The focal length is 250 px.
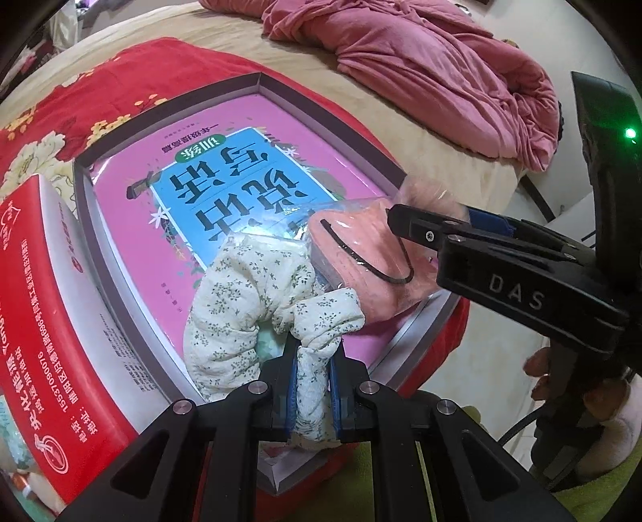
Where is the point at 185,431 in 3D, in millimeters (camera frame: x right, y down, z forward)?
(-38, 46, 55)

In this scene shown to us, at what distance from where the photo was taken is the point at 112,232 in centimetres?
14.4

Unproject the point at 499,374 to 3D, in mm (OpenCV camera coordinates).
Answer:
(788, 427, 788)

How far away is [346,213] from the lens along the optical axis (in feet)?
0.570

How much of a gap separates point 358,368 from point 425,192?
0.356 ft

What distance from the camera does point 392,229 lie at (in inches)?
5.71

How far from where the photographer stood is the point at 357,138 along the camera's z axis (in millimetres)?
200

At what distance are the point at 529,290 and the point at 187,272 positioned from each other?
0.594ft

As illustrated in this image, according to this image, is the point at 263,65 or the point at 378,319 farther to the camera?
the point at 263,65

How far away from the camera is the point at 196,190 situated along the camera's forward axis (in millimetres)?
172

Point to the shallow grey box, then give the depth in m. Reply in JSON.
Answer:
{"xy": [257, 80], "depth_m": 0.220}

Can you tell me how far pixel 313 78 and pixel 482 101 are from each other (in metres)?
0.316

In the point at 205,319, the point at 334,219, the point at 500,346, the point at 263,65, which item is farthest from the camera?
the point at 500,346

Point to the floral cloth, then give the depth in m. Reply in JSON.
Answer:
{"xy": [249, 305], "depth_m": 0.114}

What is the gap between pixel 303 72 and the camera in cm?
30.2

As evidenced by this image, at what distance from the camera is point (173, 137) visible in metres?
0.184

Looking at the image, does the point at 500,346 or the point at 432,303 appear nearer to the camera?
the point at 432,303

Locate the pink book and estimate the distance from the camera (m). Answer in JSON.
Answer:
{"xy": [209, 193], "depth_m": 0.174}

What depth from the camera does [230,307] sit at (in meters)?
0.112

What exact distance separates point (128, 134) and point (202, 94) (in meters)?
0.089
